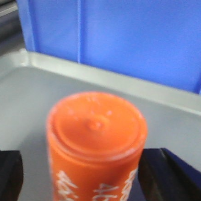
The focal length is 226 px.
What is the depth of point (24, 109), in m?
0.23
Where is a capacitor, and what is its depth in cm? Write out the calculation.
Pixel: (96, 151)
Opposite edges: (48, 155), (140, 155)
Size in the image = 140 − 48 = 92 px
Real size ≈ 3.8 cm
Distance from the camera = focal length × real size / size in the image = 226 × 3.8 / 92 = 9.3 cm
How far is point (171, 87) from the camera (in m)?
0.24
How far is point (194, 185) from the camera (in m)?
0.07
